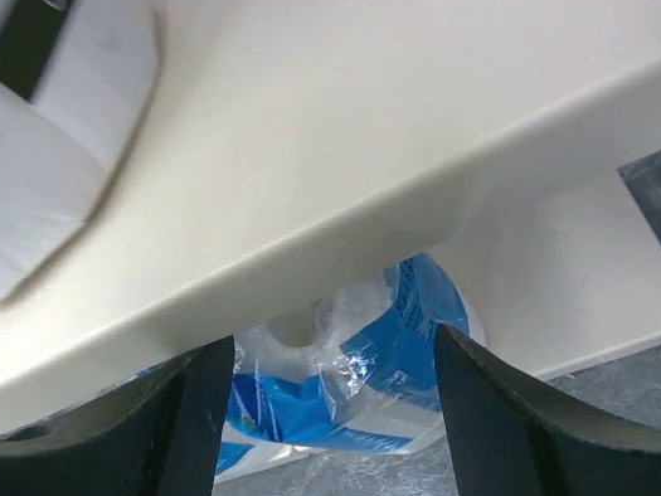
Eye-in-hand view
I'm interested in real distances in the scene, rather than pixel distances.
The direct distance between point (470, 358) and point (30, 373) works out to 111 mm.
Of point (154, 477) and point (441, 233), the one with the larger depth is point (441, 233).
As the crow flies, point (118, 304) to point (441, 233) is 78 mm.
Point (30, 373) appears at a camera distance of 126 mm.
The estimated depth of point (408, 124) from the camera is 101 mm.
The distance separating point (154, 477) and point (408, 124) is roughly 82 mm.
